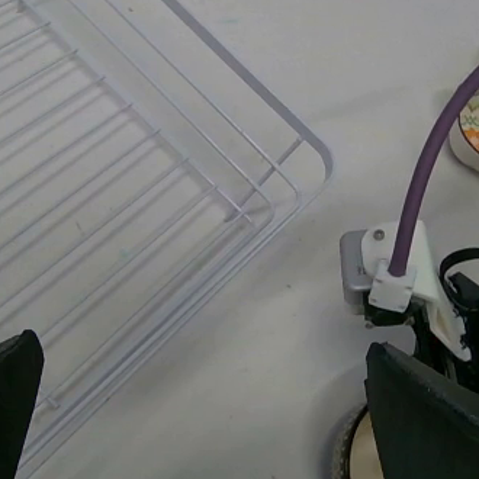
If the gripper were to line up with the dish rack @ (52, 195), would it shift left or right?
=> left
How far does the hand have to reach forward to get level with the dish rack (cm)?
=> 22.6 centimetres
